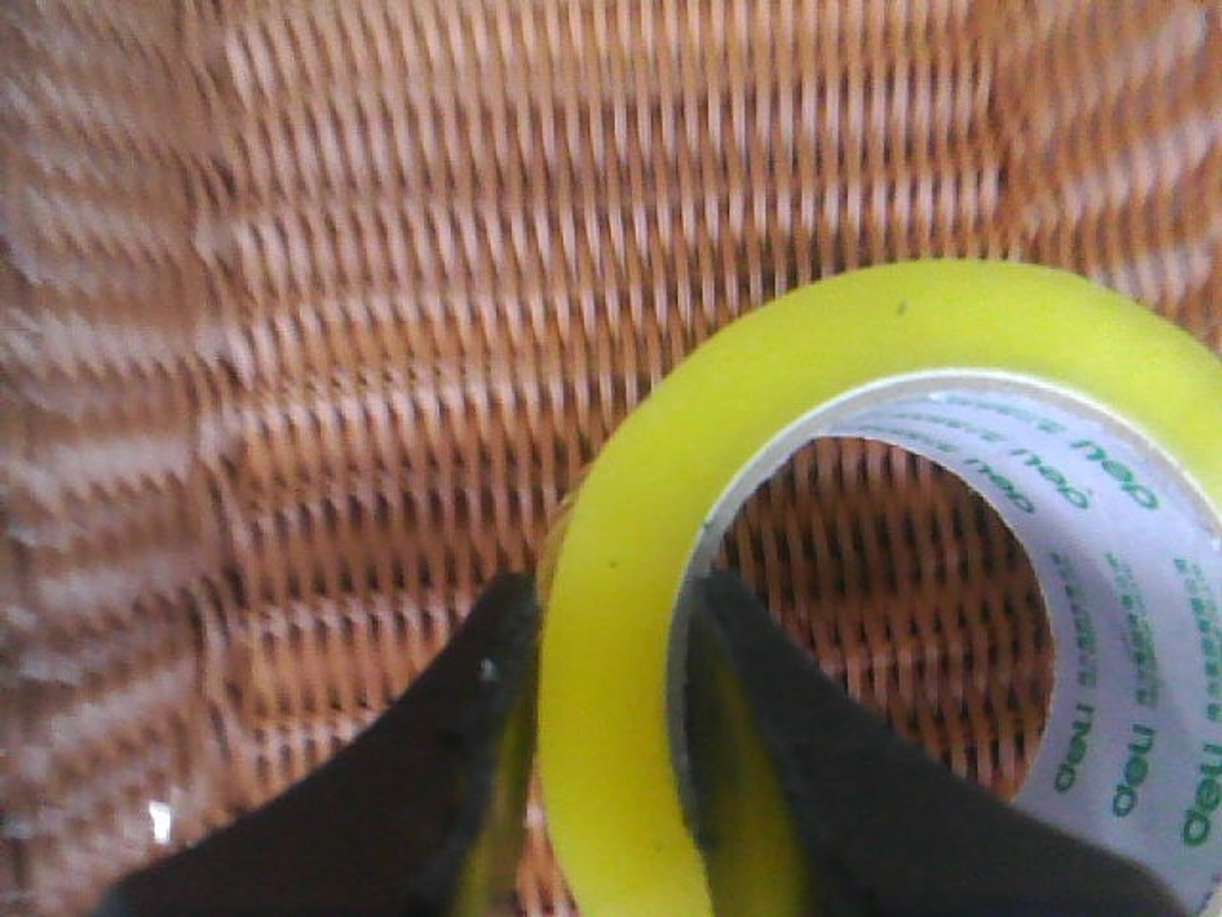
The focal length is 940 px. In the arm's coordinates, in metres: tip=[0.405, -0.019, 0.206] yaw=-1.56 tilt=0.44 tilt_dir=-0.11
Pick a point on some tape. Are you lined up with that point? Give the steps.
Tape: at (1037, 383)
Where the gripper would land: (609, 688)
Gap right in the image: about 0.054 m
Gap up in the image: about 0.039 m
Image right, in the arm's axes = (cos(yaw), sin(yaw)) = (cos(-1.56), sin(-1.56)) = (0.011, -1.000)
Image up, in the arm's axes = (-sin(yaw), cos(yaw)) = (1.000, 0.011)
Move = gap right * image right + gap up * image up = 0.054 * (0.011, -1.000) + 0.039 * (1.000, 0.011) = (0.040, -0.054) m
New position = tip + move = (0.405, -0.019) + (0.040, -0.054) = (0.445, -0.073) m
Distance to move = sqrt(0.040^2 + (-0.054)^2) = 0.067 m
Lined up (within 0.02 m)? 0.067 >= 0.02, so no
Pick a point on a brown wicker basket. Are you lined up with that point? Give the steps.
Brown wicker basket: at (350, 262)
Where the gripper would land: (609, 688)
Gap right in the image: about -0.050 m
Gap up in the image: about 0.070 m
Image right, in the arm's axes = (cos(yaw), sin(yaw)) = (cos(-1.56), sin(-1.56)) = (0.011, -1.000)
Image up, in the arm's axes = (-sin(yaw), cos(yaw)) = (1.000, 0.011)
Move = gap right * image right + gap up * image up = -0.050 * (0.011, -1.000) + 0.070 * (1.000, 0.011) = (0.069, 0.051) m
New position = tip + move = (0.405, -0.019) + (0.069, 0.051) = (0.474, 0.032) m
Distance to move = sqrt(0.069^2 + 0.051^2) = 0.086 m
Lined up (within 0.02 m)? 0.086 >= 0.02, so no
